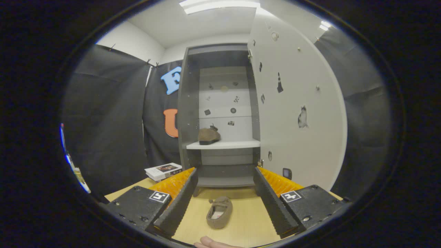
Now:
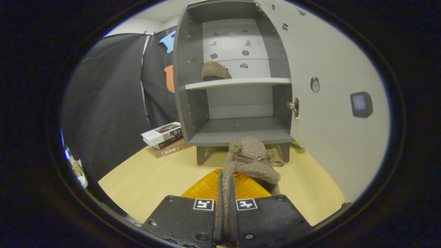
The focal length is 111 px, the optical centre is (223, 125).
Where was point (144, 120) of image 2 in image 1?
[143, 154]
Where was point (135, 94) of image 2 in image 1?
[137, 129]
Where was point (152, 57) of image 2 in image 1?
[153, 93]
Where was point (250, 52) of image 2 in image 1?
[237, 109]
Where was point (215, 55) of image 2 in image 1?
[209, 112]
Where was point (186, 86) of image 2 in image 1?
[187, 147]
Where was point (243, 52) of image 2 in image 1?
[231, 110]
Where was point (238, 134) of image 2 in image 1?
[223, 180]
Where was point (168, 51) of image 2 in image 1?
[168, 92]
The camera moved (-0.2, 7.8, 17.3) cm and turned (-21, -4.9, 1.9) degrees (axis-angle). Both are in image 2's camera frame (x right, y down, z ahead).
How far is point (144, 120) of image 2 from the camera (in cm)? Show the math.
Same point in image 1: (143, 154)
Lens distortion: too large to triangulate
Estimated depth ≈ 83.9 cm
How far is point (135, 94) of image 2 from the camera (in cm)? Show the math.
Same point in image 1: (137, 129)
Lens distortion: too large to triangulate
Estimated depth ≈ 71.6 cm
